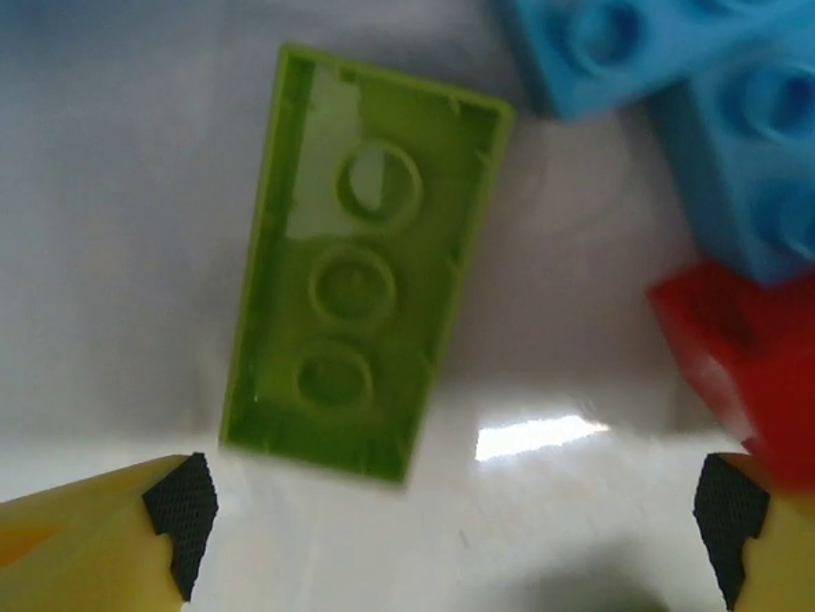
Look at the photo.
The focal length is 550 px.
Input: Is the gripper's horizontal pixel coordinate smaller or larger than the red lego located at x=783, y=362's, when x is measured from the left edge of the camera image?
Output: Smaller
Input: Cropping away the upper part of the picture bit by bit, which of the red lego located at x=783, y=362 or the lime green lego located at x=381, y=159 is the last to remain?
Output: The red lego
